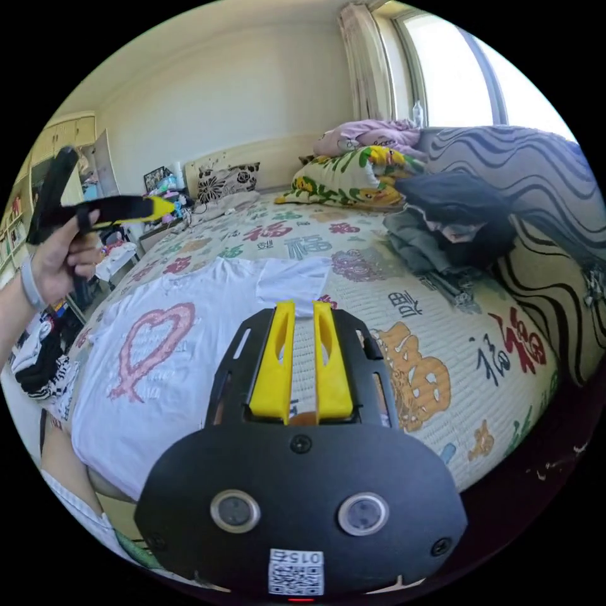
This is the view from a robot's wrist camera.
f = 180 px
The range from the camera to the spot at pixel <398, 237> is 472 millimetres.
The straight-line distance between the spot at pixel <260, 399> and the spot at pixel <372, 309> is 326 millimetres.
The z-distance from the camera to the spot at pixel <260, 399> is 62 millimetres.
The depth of the spot at pixel <372, 309> is 345 millimetres.
The distance of the spot at pixel <398, 237> from the spot at pixel <414, 298> is about 227 millimetres.
The estimated depth of the spot at pixel <239, 196> from the camera is 1429 millimetres.
Measured from the camera, the spot at pixel <211, 237> is 849 millimetres away.
